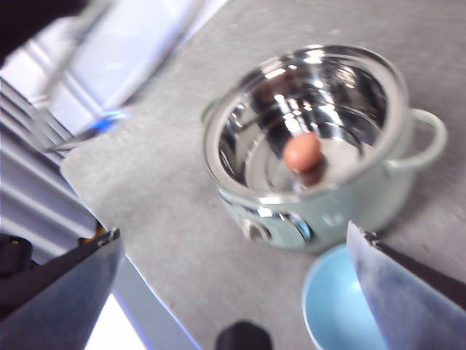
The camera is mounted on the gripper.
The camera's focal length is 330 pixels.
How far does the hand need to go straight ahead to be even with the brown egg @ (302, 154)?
10.8 in.
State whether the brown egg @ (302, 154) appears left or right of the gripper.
Right.
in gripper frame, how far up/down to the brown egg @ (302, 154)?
Down 2.1 in.
